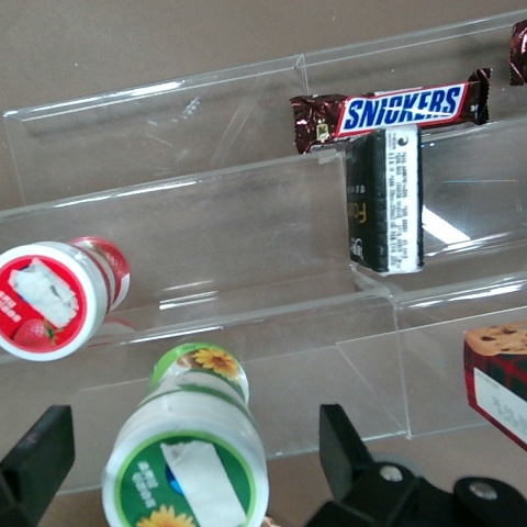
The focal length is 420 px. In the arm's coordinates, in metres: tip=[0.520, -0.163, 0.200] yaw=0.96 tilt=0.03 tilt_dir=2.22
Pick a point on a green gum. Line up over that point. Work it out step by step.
Green gum: at (187, 457)
Going straight down, the gripper lands at: (198, 409)
Gap right in the picture ≈ -0.002 m
Gap up in the picture ≈ -0.004 m
Picture right, in the arm's axes = (cos(yaw), sin(yaw)) = (cos(0.96), sin(0.96)) = (0.574, 0.819)
Picture up, in the arm's axes = (-sin(yaw), cos(yaw)) = (-0.819, 0.574)
Move = gap right × picture right + gap up × picture up = -0.002 × (0.574, 0.819) + (-0.004) × (-0.819, 0.574) = (0.002, -0.004) m
Target = tip + move = (0.520, -0.163) + (0.002, -0.004) = (0.522, -0.167) m
Length of the move = √(0.002² + (-0.004)²) = 0.004 m
Lined up to begin with (within 0.02 m)? 0.004 < 0.02, so yes
